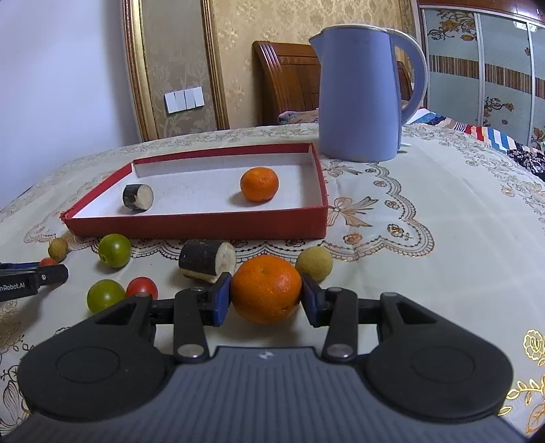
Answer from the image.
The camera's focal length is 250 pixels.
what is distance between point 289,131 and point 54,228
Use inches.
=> approximately 21.8 inches
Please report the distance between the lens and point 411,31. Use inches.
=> approximately 76.6 inches
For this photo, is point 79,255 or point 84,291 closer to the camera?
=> point 84,291
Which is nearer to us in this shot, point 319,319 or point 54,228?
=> point 319,319
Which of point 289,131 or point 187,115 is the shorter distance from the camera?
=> point 289,131
